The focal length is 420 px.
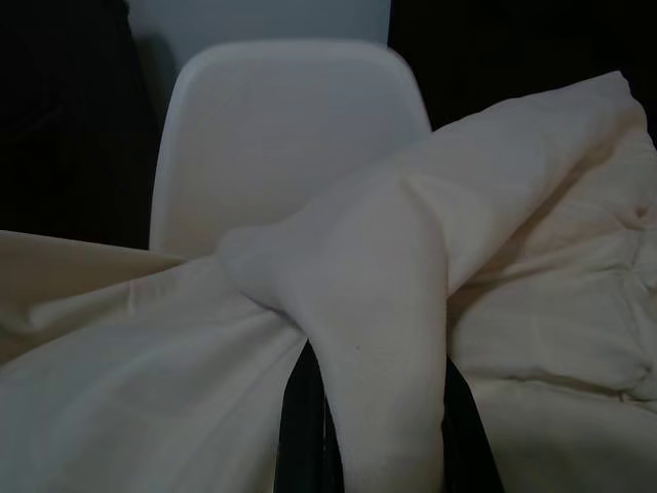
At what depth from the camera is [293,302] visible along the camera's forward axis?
0.090m

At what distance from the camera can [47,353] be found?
0.132m

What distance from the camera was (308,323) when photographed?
0.269 feet

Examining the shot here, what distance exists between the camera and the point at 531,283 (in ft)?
0.406

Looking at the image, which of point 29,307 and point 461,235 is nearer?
point 461,235

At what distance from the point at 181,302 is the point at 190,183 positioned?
12.44 inches

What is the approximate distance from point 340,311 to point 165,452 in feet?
0.191

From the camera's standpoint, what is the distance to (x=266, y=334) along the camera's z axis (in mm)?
115

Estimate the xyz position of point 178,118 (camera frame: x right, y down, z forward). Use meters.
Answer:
(-0.154, -0.126, 0.423)

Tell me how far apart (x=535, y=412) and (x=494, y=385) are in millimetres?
10

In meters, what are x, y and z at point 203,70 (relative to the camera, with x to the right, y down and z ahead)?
(-0.129, -0.176, 0.426)

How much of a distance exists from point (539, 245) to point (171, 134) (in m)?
0.387

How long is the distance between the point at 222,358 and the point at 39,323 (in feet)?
0.305

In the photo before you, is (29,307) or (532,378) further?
(29,307)

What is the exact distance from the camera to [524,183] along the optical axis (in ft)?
0.387

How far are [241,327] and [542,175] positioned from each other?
0.322ft

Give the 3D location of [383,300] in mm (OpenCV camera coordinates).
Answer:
(10, 11, 80)

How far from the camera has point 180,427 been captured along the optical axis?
10.3 centimetres

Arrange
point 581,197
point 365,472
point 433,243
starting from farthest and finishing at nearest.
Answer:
1. point 581,197
2. point 433,243
3. point 365,472

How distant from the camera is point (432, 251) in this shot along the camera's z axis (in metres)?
0.092

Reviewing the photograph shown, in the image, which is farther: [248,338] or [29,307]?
[29,307]

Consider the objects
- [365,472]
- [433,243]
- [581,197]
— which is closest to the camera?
[365,472]

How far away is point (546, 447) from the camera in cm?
9.4
